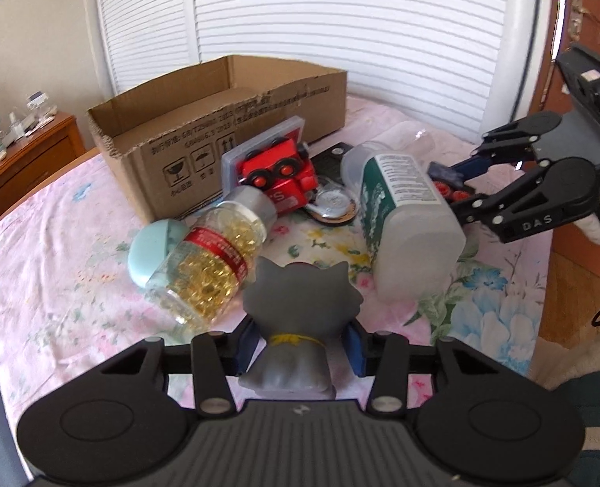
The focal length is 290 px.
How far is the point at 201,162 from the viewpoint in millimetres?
216

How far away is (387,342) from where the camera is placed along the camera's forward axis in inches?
3.60

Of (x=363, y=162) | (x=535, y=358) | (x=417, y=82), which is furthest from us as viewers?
(x=417, y=82)

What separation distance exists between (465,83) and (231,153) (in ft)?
1.49

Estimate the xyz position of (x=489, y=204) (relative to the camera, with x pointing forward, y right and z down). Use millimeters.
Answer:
(166, 129, -27)

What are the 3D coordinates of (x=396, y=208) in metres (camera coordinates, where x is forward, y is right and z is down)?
(0.143, 0.049, -0.018)

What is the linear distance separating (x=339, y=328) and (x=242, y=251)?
72 millimetres

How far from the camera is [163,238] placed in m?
0.19

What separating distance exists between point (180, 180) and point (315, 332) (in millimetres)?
160

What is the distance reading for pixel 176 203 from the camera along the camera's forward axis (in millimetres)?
218

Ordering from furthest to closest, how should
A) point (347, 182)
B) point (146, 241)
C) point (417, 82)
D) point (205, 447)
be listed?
point (417, 82), point (347, 182), point (146, 241), point (205, 447)

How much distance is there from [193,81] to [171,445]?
0.47 metres

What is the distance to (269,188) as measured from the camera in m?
0.20

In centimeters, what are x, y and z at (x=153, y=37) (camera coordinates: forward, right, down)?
(74.6, -52.2, -74.0)

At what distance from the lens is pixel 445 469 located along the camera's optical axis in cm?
3.6

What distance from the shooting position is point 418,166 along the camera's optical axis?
0.17 m

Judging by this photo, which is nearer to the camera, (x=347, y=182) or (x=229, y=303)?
(x=229, y=303)

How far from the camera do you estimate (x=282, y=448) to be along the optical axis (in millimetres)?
46

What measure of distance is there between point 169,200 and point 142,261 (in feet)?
0.19

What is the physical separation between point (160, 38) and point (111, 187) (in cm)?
83.5

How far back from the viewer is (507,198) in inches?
6.22

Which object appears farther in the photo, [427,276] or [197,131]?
[197,131]
